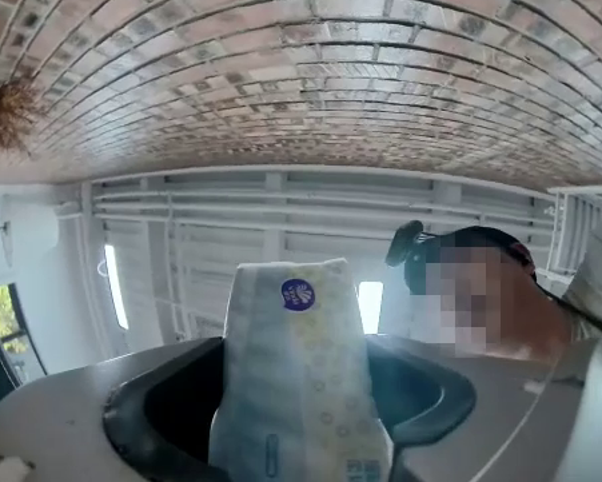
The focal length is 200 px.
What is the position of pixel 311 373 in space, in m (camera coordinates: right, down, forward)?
(0.005, 0.058, 0.081)

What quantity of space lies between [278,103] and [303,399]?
0.691m

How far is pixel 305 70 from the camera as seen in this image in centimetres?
37.9

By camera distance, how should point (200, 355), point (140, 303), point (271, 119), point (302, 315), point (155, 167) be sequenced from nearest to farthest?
point (200, 355) < point (302, 315) < point (271, 119) < point (155, 167) < point (140, 303)

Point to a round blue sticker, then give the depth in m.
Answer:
(298, 293), 0.097 m

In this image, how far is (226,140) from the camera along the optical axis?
914mm

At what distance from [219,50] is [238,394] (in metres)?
0.523

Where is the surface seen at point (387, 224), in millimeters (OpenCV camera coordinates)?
(786, -141, 1762)

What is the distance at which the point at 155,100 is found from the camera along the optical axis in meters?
0.447

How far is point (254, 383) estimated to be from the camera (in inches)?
3.07

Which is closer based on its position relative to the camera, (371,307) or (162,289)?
(371,307)

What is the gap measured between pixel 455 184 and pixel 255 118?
1907mm

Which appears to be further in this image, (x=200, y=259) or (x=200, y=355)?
(x=200, y=259)

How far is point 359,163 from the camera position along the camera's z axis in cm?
132.7

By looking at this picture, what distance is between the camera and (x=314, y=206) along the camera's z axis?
1.691 m

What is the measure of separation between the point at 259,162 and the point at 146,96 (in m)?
1.040

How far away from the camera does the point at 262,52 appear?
1.031 ft

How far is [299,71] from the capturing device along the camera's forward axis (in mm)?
384
